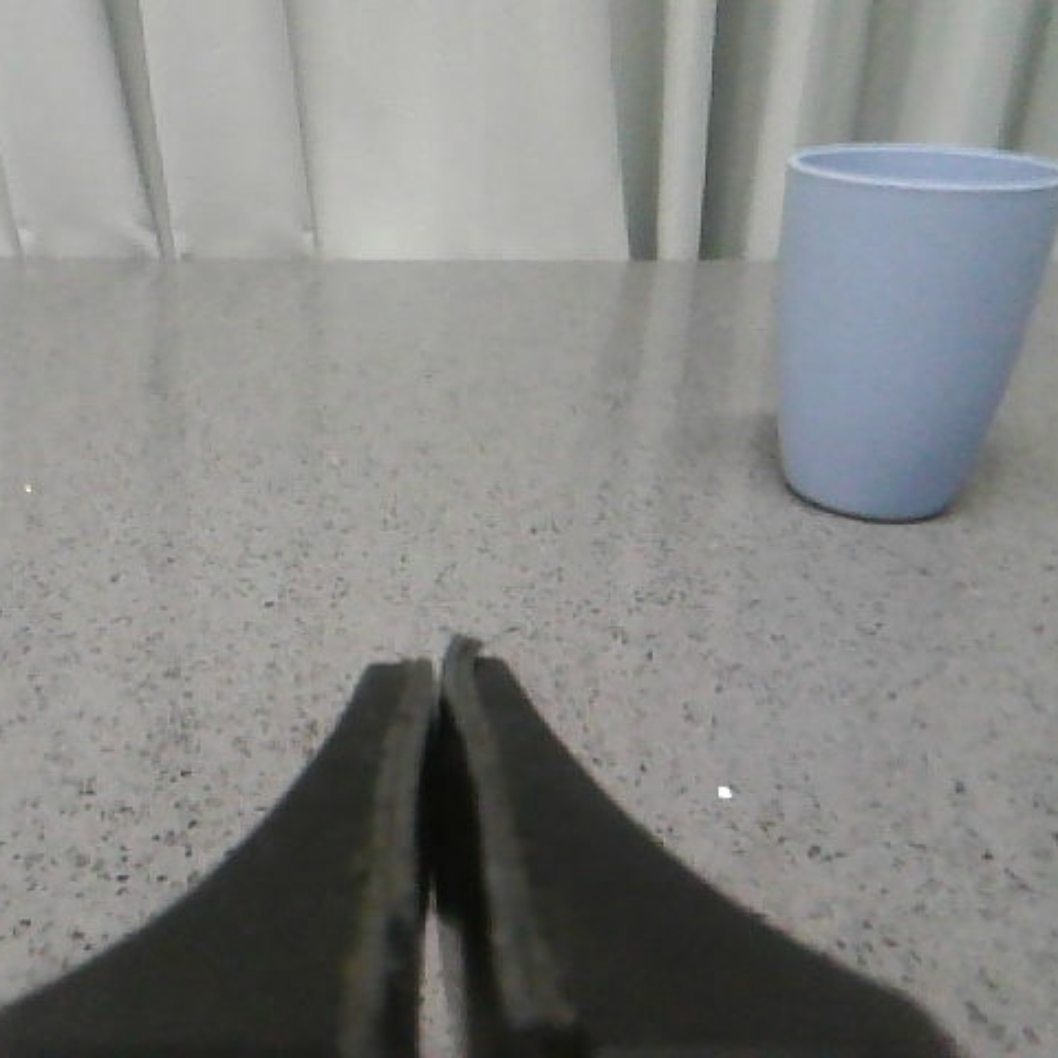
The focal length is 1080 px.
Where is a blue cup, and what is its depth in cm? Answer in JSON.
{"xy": [913, 243], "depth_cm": 29.9}
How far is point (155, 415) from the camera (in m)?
0.433
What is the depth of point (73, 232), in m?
0.672
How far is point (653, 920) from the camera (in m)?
0.069
